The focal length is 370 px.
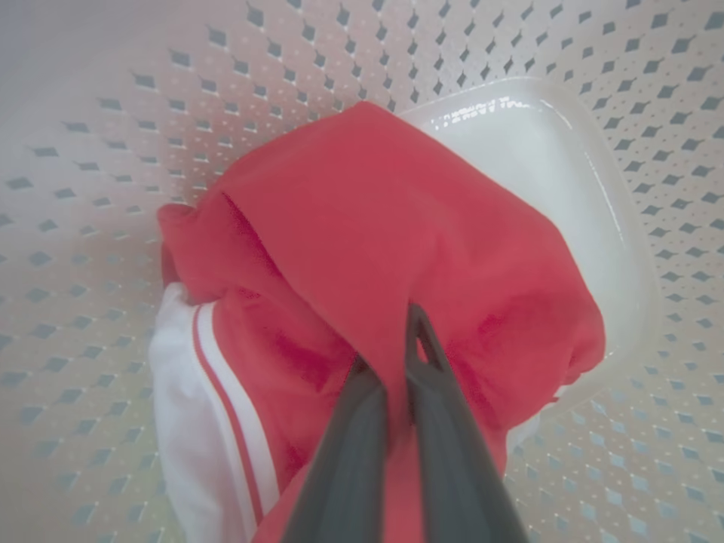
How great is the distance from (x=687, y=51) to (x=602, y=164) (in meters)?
0.067

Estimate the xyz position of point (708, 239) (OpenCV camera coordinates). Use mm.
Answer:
(151, -15, 141)

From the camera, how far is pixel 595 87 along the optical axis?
16.7 centimetres

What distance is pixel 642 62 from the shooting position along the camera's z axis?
14.0 centimetres

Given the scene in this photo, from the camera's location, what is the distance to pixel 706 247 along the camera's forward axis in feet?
0.466

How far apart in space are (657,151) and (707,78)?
0.122 feet

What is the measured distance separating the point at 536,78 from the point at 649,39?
0.208 feet

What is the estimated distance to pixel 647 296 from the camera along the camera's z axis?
0.563ft

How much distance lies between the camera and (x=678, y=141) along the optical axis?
140 millimetres

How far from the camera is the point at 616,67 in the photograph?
0.497ft

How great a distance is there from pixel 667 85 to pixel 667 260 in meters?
0.081

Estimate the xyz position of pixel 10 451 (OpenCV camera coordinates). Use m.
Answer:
(-0.120, 0.061, 0.130)

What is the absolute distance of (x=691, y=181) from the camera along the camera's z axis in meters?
0.141

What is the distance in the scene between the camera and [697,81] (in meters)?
0.123

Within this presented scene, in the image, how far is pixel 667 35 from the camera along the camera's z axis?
0.125 meters

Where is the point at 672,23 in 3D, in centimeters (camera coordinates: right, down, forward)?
(11.4, -9.3, 12.1)
